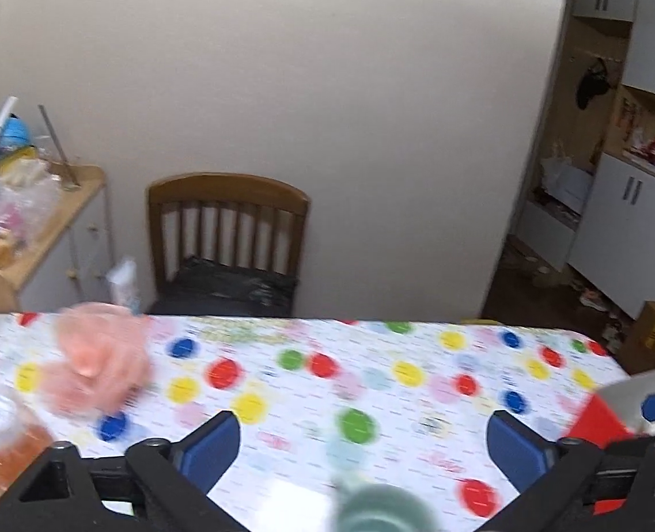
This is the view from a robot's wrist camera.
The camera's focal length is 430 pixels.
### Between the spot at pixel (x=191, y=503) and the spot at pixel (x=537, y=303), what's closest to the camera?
spot at pixel (x=191, y=503)

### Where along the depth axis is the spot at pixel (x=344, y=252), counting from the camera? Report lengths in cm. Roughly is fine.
136

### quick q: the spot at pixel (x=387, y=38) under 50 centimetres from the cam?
No.

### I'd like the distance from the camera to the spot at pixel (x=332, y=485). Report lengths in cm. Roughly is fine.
39

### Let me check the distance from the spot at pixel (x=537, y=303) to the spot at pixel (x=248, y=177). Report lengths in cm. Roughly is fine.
200

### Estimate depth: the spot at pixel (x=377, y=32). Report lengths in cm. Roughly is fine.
106

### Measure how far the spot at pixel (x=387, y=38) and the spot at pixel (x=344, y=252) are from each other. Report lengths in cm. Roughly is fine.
67

